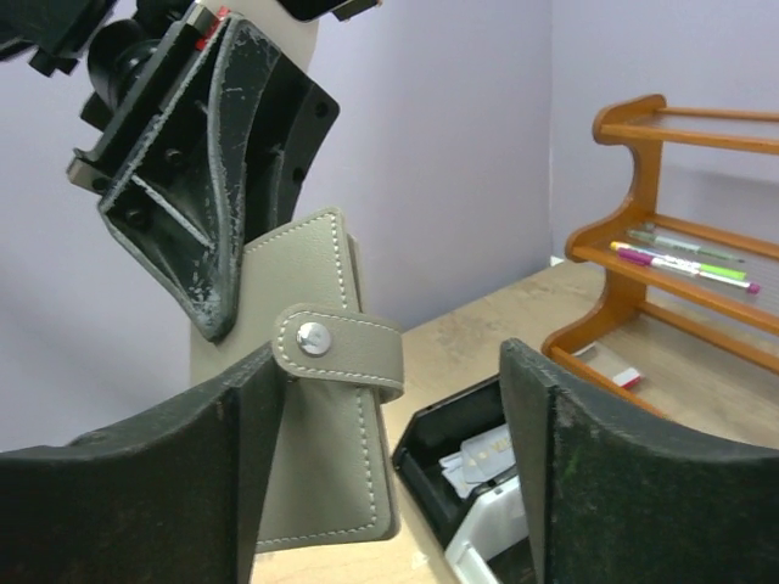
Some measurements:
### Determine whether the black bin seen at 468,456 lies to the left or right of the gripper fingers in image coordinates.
Right.

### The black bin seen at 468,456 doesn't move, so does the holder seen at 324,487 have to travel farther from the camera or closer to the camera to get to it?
Farther.

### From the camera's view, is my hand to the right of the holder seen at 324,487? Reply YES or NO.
YES.

